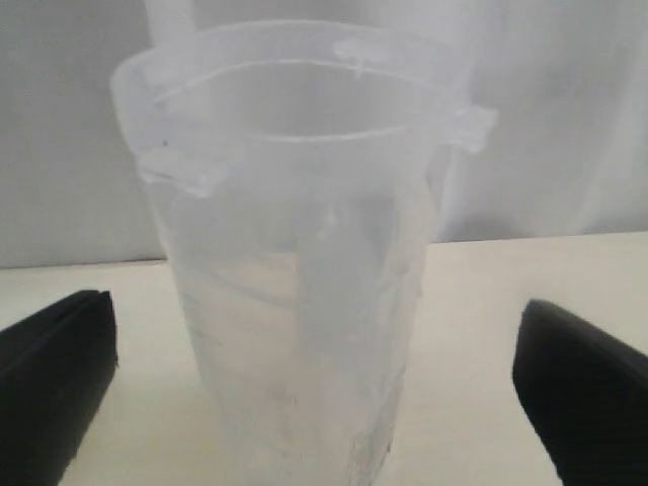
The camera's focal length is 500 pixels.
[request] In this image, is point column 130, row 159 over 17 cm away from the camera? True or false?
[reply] True.
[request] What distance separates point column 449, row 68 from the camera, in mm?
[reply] 272 mm.
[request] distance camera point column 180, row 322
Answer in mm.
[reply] 280 mm.
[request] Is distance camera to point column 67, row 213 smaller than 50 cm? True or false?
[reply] True.
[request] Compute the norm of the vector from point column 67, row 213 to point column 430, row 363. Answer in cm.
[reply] 22.5 cm.
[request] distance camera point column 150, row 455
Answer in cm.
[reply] 21.6 cm.
